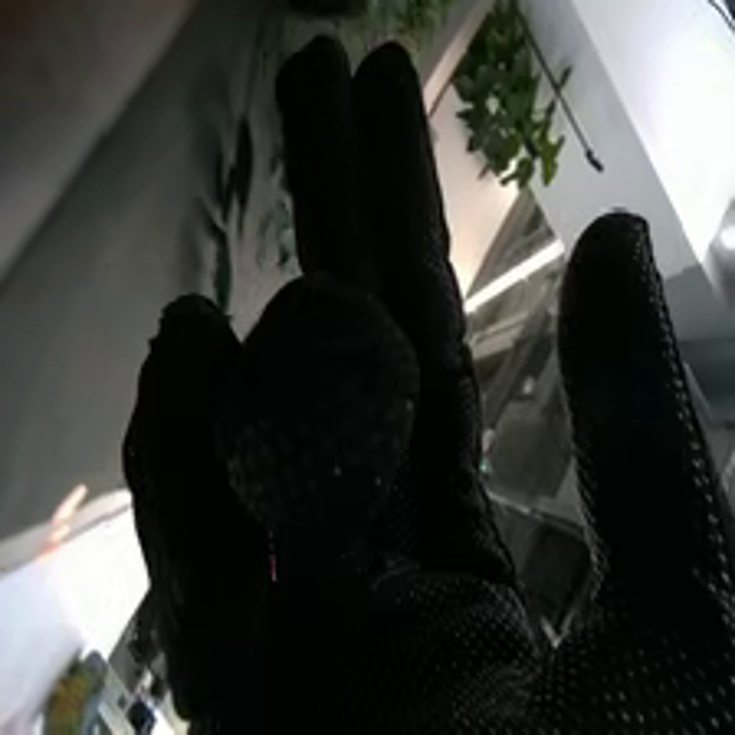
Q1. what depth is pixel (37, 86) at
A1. Looks like 6 centimeters.

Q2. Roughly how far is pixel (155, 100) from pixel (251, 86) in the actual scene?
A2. The distance is about 3 centimeters.

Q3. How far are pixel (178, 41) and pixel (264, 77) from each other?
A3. I'd say 4 centimeters.

